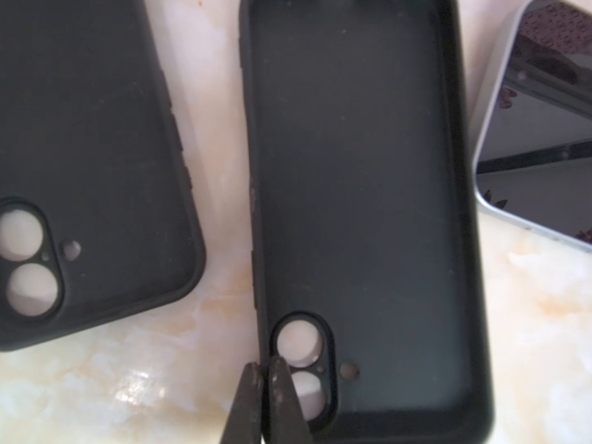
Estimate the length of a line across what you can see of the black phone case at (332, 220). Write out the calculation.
Real size ≈ 7.7 cm
Opposite edges: (253, 228), (474, 208)
Apparent size = √((474 - 253)² + (228 - 208)²) = 222 px
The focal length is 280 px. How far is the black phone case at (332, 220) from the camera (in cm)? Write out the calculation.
Depth = focal length × real size / apparent size = 280 × 7.7 / 222 = 9.7 cm
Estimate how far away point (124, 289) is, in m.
0.09
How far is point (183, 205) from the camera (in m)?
0.09
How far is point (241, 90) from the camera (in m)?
0.10
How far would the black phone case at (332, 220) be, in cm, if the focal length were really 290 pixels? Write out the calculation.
Depth = focal length × real size / apparent size = 290 × 7.7 / 222 = 10.1 cm
